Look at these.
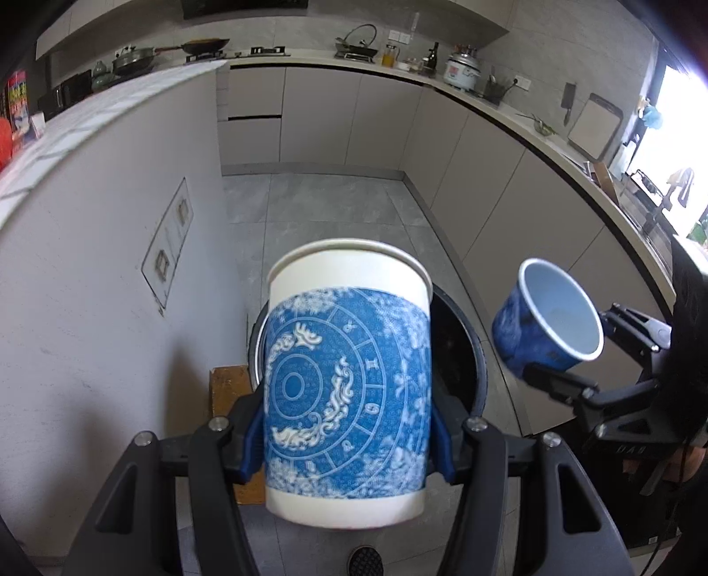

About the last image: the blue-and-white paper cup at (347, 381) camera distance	75 mm
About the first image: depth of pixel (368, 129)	1395 mm
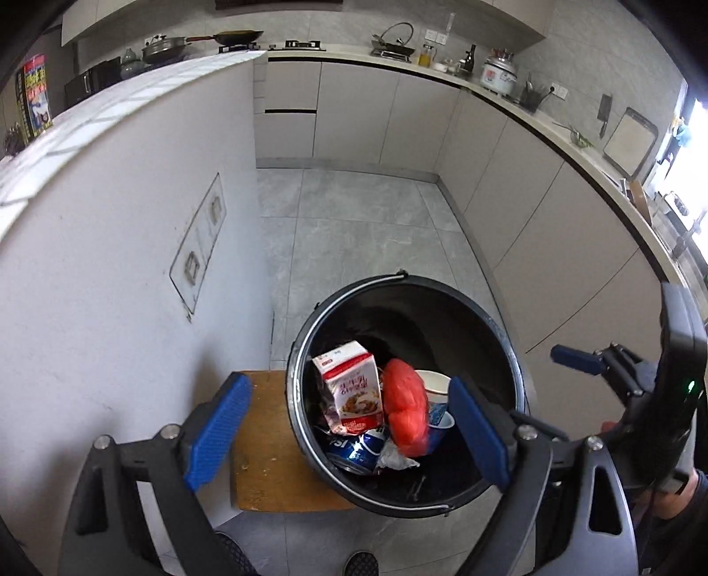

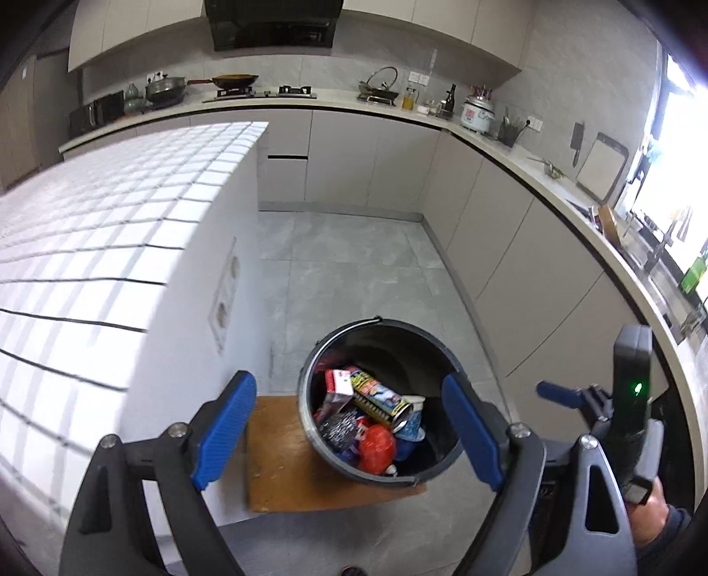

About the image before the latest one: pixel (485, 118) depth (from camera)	976 mm
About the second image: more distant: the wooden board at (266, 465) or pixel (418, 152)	pixel (418, 152)
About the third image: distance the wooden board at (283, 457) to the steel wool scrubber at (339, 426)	145 mm
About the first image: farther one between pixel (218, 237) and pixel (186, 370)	pixel (218, 237)
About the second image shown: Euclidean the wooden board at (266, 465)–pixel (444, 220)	1524 mm
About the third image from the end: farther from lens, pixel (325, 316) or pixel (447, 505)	pixel (447, 505)
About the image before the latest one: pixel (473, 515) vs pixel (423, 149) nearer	pixel (473, 515)
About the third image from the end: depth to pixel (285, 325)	88 mm
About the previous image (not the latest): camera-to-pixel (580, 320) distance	595 mm
